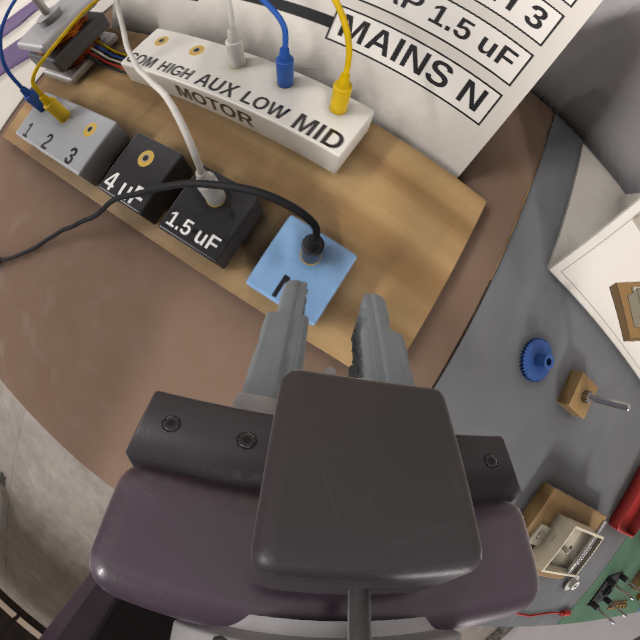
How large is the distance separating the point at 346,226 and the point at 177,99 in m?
0.183

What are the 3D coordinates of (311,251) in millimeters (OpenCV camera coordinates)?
(-4, -35, 159)

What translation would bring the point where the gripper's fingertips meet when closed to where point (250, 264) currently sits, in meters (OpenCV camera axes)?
(-0.052, -0.033, 0.053)

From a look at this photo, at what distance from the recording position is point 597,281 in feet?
0.708

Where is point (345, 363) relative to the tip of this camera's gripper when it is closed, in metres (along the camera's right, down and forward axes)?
(0.012, 0.034, 0.057)

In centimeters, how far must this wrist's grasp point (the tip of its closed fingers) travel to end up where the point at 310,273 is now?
3.7

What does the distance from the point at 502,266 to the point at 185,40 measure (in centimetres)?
33.2

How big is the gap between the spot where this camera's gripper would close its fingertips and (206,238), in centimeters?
8.9

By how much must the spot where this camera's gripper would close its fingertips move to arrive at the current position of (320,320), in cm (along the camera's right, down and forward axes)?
(-0.5, 0.5, 5.6)

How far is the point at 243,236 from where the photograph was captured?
203mm

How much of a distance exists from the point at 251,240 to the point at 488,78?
20.5 centimetres

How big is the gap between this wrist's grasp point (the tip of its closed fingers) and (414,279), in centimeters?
8.9

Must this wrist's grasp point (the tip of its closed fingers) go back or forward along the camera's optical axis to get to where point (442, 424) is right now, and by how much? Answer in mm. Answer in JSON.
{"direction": "back", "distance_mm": 108}

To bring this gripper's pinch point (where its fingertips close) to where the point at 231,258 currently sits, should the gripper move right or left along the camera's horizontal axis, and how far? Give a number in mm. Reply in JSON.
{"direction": "left", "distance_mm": 65}

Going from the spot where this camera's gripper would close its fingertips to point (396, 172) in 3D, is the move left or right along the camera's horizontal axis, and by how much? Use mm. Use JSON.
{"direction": "right", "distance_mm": 52}

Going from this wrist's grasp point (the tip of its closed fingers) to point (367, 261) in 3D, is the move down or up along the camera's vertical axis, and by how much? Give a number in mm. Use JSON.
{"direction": "up", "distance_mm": 36}

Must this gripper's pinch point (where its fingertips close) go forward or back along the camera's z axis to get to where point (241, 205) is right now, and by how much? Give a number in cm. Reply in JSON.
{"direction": "forward", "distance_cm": 2.5}

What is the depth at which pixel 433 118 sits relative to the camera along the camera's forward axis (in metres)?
0.199

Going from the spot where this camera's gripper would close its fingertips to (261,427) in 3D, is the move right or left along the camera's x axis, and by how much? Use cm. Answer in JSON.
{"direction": "left", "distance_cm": 1.9}

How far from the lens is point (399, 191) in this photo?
0.715 feet
